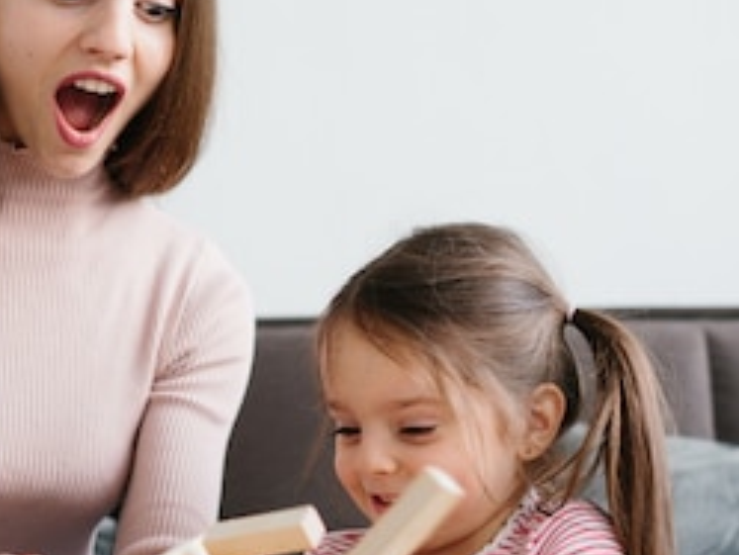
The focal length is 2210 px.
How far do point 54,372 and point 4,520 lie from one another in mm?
144

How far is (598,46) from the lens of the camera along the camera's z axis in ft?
10.5

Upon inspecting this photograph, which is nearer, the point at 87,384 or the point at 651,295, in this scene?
the point at 87,384

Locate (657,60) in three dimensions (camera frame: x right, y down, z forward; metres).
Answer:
(0.41, -0.31, 3.20)

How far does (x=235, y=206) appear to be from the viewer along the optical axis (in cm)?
314

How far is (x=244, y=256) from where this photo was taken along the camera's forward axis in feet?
10.3

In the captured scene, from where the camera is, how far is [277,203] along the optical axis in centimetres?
314

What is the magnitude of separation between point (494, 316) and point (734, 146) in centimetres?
147

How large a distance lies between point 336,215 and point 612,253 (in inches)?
15.5

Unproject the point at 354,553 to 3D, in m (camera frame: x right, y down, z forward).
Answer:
(-0.01, 0.16, 1.25)

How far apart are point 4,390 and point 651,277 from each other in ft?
4.55

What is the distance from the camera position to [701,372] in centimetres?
286

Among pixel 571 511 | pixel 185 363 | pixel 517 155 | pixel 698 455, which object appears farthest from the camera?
pixel 517 155

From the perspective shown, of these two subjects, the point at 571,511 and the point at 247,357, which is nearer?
the point at 571,511

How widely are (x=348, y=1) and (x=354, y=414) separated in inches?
58.2

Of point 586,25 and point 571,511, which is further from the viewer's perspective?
point 586,25

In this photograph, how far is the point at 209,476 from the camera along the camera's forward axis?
2.03 meters

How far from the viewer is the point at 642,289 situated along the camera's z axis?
3.15 meters

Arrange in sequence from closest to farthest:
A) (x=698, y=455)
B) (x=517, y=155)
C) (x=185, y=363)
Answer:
1. (x=185, y=363)
2. (x=698, y=455)
3. (x=517, y=155)

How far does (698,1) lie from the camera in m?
3.21

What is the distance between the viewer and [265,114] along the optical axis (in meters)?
3.15

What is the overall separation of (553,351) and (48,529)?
0.50 meters

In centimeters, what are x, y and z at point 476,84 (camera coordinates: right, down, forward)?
(15, -27, 317)
